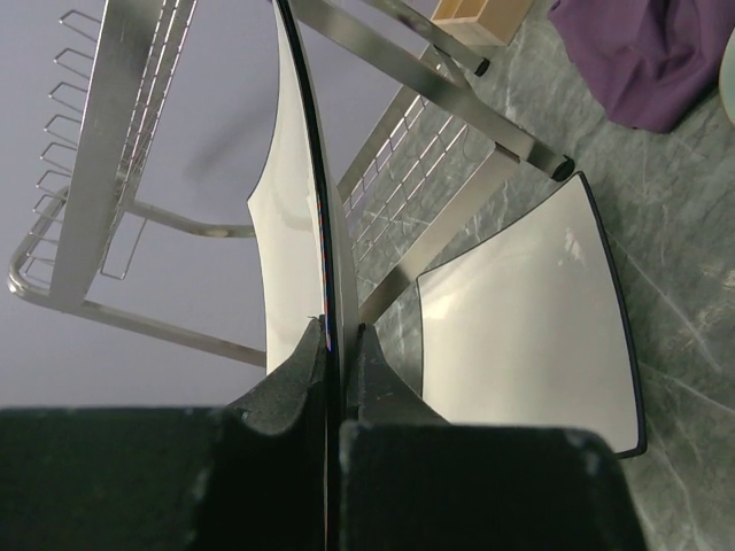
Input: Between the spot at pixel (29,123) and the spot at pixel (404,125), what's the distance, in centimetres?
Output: 53.2 cm
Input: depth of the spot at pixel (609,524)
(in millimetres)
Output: 29 mm
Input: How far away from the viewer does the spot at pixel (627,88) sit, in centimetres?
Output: 34.9 cm
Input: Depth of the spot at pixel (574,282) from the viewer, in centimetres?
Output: 34.5 cm
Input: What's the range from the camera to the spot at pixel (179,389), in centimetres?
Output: 84.4 cm
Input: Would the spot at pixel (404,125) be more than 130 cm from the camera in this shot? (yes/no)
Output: no
